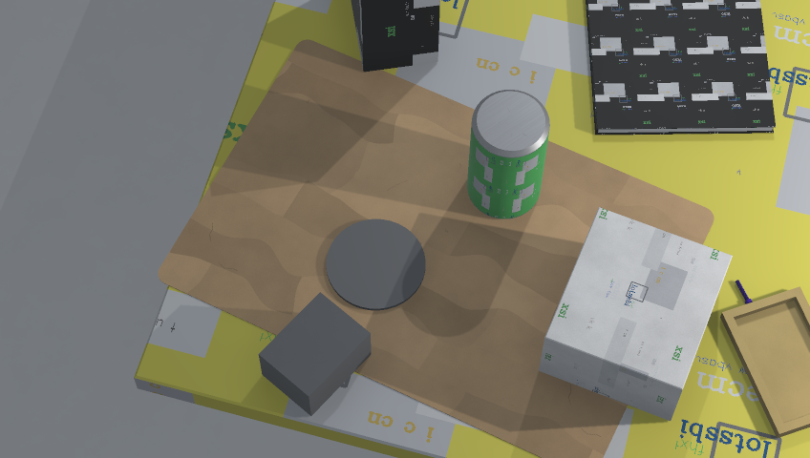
the can located at (507,154) camera depth - 5 feet
the spot at pixel (209,420) camera depth - 8 feet
camera-to-tray located at (776,356) distance - 5 feet
